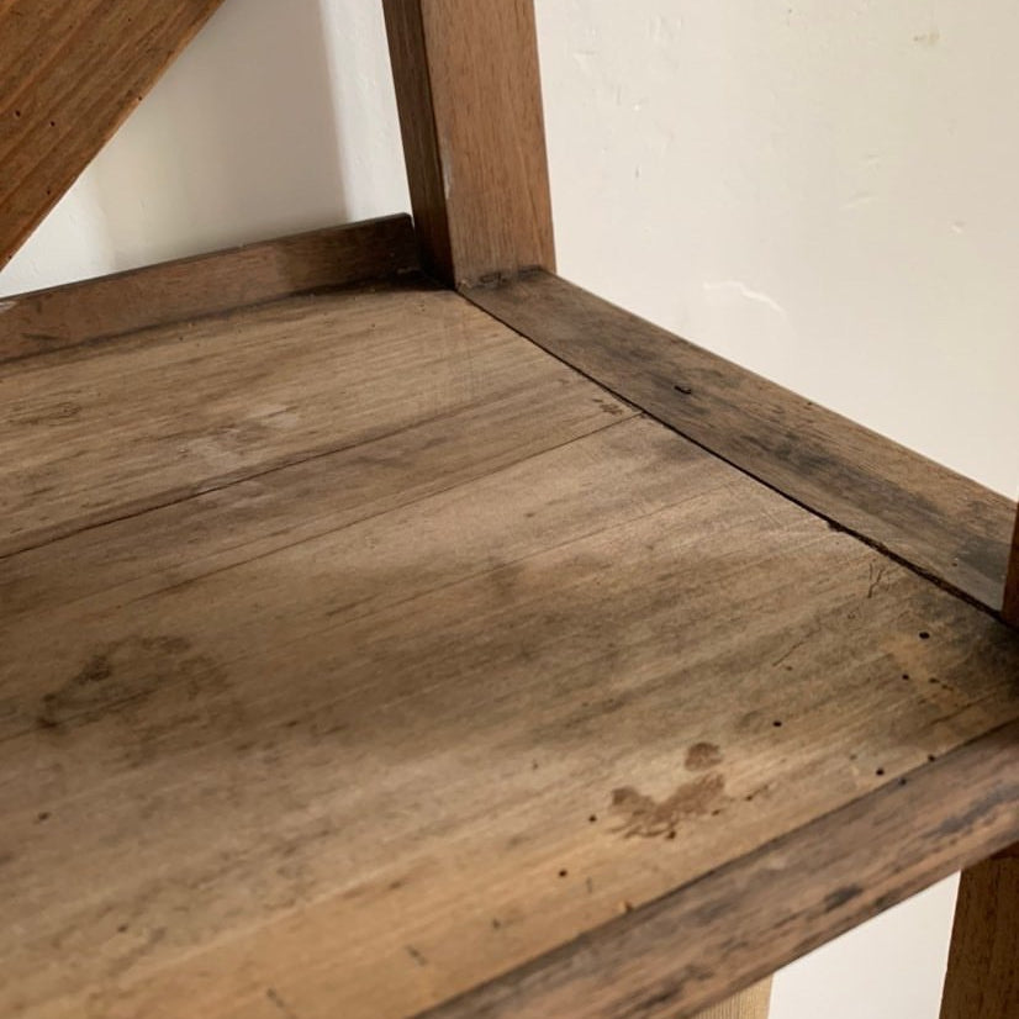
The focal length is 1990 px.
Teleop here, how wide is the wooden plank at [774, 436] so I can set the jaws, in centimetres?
3.7 cm
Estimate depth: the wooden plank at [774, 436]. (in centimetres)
80.5 cm
